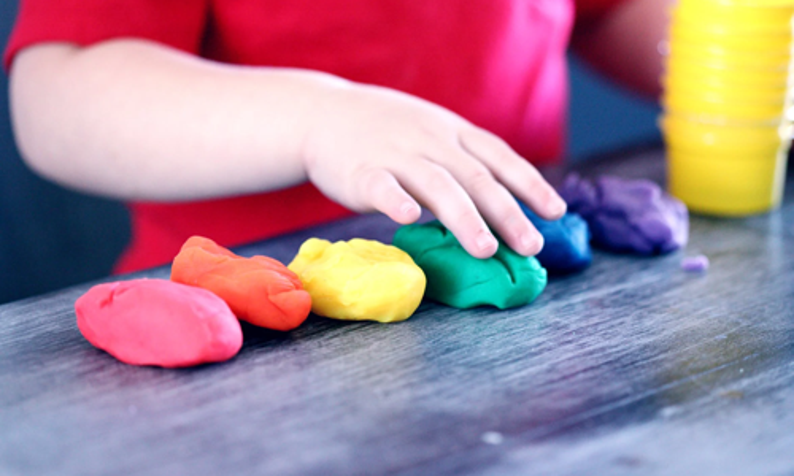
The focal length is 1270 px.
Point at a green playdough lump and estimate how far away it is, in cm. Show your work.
Pixel: (470, 270)
Edge pixels: (393, 243), (539, 294)
Size in pixels = sqrt((539 - 393)^2 + (294 - 243)^2) = 155 px
Physical size ≈ 6.4 cm
Depth = focal length * physical size / size in pixels = 1270 * 6.4 / 155 = 52.4 cm
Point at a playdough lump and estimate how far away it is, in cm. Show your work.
Pixel: (158, 322)
Edge pixels: (75, 311), (242, 335)
Size in pixels = sqrt((242 - 75)^2 + (335 - 311)^2) = 169 px
Physical size ≈ 6.3 cm
Depth = focal length * physical size / size in pixels = 1270 * 6.3 / 169 = 47.3 cm
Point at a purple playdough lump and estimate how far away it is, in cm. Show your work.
Pixel: (628, 213)
Edge pixels: (561, 189), (688, 235)
Size in pixels = sqrt((688 - 561)^2 + (235 - 189)^2) = 135 px
Physical size ≈ 6.4 cm
Depth = focal length * physical size / size in pixels = 1270 * 6.4 / 135 = 60.2 cm
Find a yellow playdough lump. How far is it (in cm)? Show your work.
Pixel: (359, 280)
Edge pixels: (289, 265), (423, 294)
Size in pixels = sqrt((423 - 289)^2 + (294 - 265)^2) = 137 px
Physical size ≈ 5.5 cm
Depth = focal length * physical size / size in pixels = 1270 * 5.5 / 137 = 51.0 cm
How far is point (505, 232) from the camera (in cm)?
53.6
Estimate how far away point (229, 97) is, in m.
0.62
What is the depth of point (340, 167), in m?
0.57
